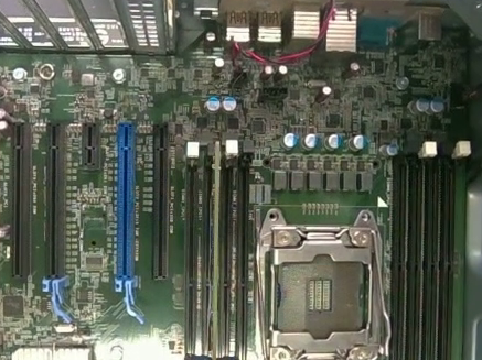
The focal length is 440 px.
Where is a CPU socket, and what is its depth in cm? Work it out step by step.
Position in the image: (321, 311)
Endpoints: (256, 294), (383, 293)
Size in pixels = √((383 − 256)² + (294 − 293)²) = 127 px
Actual size ≈ 7.7 cm
Distance = focal length × actual size ÷ size in pixels = 440 × 7.7 ÷ 127 = 26.7 cm
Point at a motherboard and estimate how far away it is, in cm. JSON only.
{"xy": [140, 211], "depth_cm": 25.7}
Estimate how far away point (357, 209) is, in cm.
26.1
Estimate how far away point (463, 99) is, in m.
0.258
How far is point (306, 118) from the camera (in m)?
0.260
